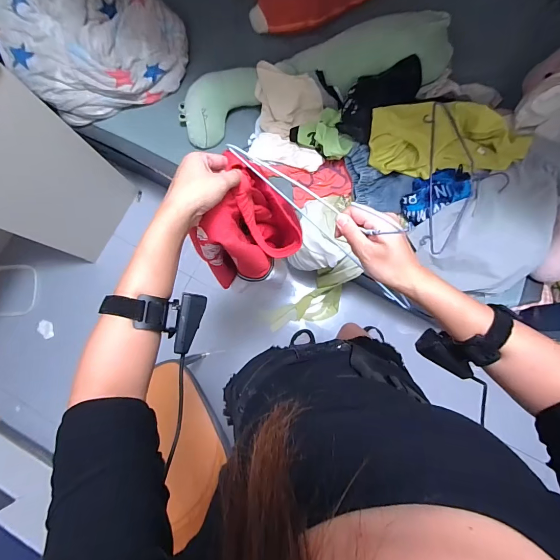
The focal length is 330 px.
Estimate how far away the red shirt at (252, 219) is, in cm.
55.3
